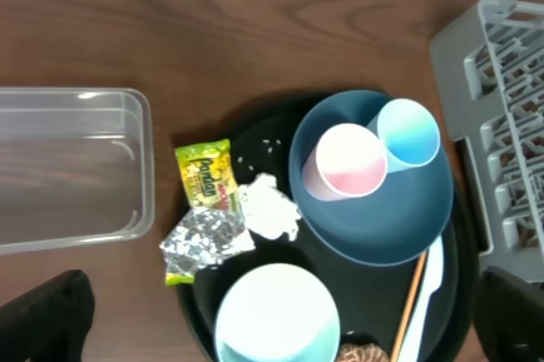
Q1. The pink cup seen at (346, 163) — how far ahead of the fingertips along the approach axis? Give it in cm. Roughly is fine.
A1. 31 centimeters

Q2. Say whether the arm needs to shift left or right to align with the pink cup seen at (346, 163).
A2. right

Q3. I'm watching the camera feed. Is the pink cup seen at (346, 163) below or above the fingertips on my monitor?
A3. above

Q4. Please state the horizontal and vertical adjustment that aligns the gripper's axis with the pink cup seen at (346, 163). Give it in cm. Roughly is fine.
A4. right: 7 centimeters; down: 13 centimeters

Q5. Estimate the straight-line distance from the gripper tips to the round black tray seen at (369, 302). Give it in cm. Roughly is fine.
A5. 40 centimeters

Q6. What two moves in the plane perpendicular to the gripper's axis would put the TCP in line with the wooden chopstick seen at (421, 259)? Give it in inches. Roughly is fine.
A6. right: 7 inches; down: 10 inches

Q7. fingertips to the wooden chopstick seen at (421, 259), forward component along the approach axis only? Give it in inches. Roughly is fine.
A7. 12 inches

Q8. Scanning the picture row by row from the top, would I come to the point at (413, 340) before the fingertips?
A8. no

